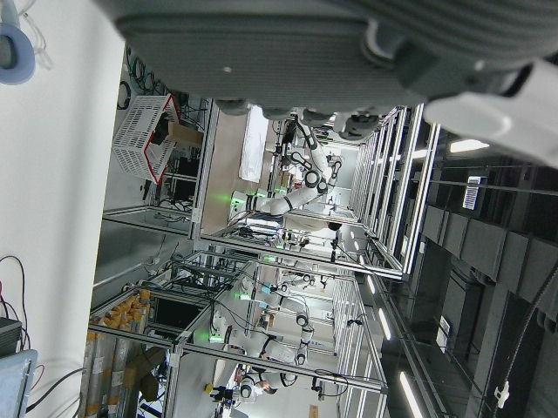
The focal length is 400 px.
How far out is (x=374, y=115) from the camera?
188mm

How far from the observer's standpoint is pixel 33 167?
888 millimetres

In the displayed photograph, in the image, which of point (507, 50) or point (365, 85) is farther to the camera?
point (365, 85)

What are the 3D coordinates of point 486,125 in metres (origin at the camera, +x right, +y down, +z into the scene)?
(0.051, -0.020, 0.099)

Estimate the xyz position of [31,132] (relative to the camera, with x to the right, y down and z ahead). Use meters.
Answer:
(-0.537, -0.161, 0.870)

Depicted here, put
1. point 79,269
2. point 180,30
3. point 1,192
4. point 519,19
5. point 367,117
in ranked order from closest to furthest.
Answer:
1. point 519,19
2. point 180,30
3. point 367,117
4. point 1,192
5. point 79,269

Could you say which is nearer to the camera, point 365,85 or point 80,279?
point 365,85

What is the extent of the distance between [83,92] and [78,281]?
0.471 meters

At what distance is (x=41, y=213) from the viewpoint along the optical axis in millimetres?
921

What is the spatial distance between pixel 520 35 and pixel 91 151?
41.98 inches

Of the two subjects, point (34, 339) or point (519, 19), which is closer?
point (519, 19)

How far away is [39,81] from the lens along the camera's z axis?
33.97 inches

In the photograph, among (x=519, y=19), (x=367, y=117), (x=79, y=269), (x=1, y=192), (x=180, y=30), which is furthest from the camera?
(x=79, y=269)

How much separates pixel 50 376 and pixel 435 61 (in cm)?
118.8

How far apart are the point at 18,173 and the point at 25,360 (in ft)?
1.290

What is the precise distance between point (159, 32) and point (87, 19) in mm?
1015

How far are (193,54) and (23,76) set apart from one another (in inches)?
33.00

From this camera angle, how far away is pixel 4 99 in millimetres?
805

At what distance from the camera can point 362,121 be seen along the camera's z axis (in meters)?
0.199

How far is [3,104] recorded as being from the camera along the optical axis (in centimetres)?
80.5

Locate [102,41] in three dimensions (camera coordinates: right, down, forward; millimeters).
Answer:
(-430, -402, 974)

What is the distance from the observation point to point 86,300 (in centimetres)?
106.6

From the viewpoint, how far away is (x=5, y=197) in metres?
0.850
